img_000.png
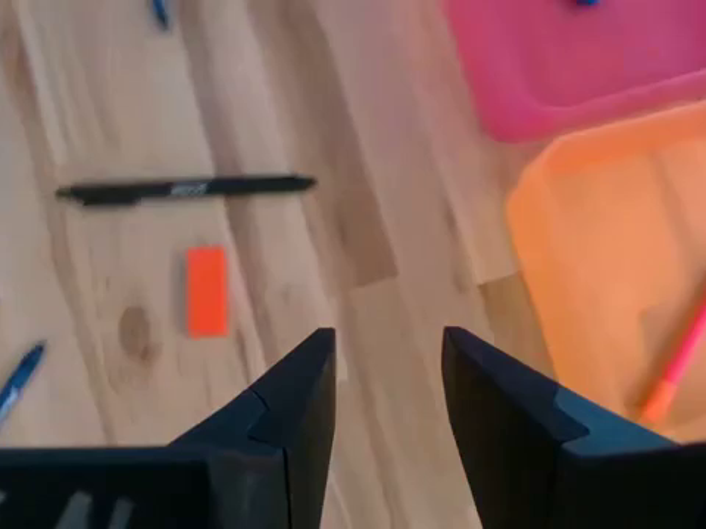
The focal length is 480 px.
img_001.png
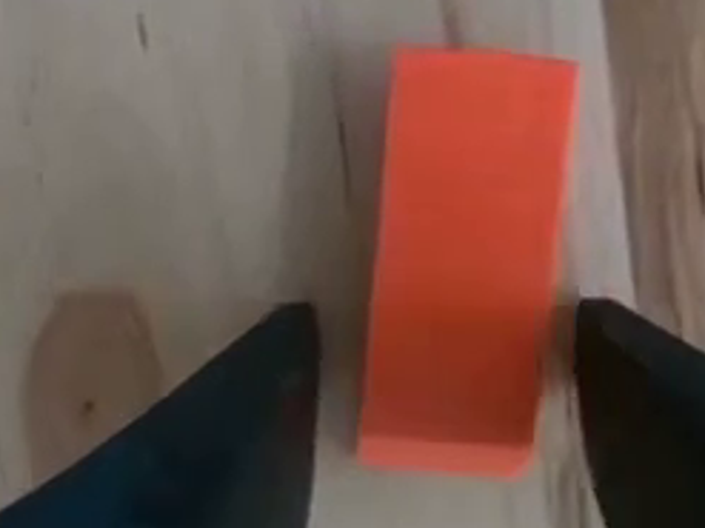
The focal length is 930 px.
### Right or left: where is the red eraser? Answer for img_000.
Left.

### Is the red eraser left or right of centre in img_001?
Right.

